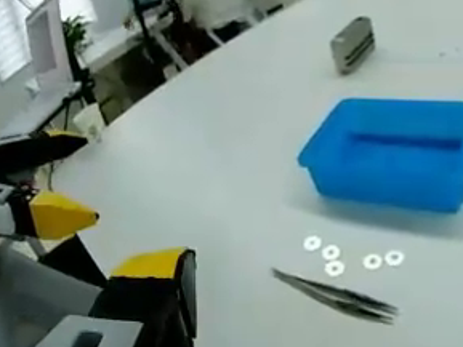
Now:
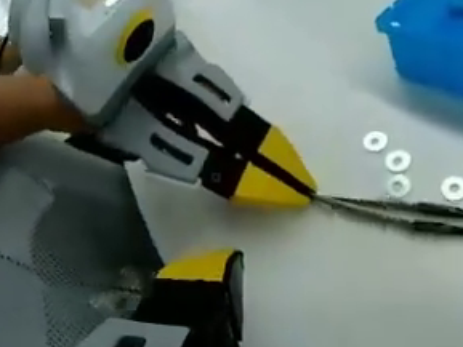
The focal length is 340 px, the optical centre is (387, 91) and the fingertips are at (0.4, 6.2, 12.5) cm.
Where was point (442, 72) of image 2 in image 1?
[351, 188]
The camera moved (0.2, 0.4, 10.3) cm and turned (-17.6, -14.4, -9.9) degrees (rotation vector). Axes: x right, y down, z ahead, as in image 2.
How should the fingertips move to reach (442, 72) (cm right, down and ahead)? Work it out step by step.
Same point in image 1: (351, 188)
Lens distortion: too large to triangulate
Depth by eye ≈ 23.6 cm
Right of the camera = (x − centre x) × depth / focal length = (442 − 387) × 23.6 / 340 = 3.8 cm
Down from the camera = (y − centre y) × depth / focal length = (72 − 91) × 23.6 / 340 = -1.3 cm
Offset = (right, down, depth) − fingertips = (3.8, -1.3, 23.6) − (0.4, 6.2, 12.5) = (3.4, -7.5, 11.1) cm
If I closed now, would that point be between the fingertips? no
